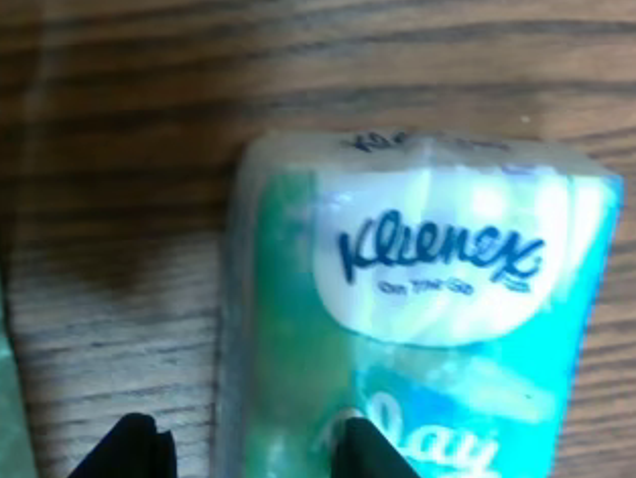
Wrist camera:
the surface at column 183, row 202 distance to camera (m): 0.105
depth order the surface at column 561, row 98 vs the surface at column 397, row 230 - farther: surface at column 561, row 98
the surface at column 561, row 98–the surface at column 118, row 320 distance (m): 0.083
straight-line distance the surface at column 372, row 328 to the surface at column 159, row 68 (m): 0.049
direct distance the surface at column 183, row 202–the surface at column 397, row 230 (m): 0.037
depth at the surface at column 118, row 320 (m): 0.110
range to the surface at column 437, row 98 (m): 0.109
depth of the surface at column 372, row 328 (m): 0.091
